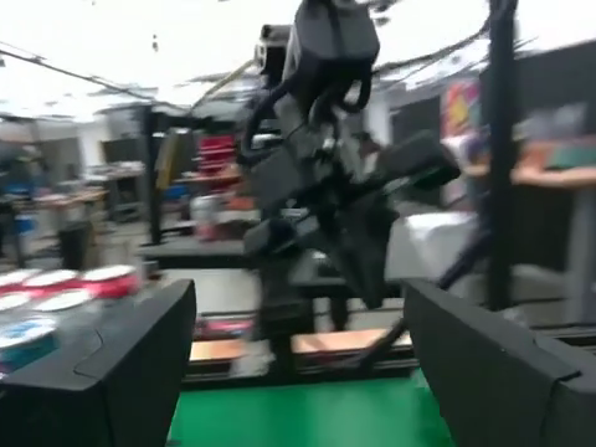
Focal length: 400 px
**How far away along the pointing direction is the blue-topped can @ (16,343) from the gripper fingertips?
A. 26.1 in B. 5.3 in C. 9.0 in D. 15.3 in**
B.

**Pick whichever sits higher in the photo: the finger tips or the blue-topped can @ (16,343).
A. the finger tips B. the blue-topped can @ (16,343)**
A.

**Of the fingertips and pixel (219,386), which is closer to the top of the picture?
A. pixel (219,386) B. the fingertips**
B.

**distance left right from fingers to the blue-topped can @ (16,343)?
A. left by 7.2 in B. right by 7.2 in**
A.

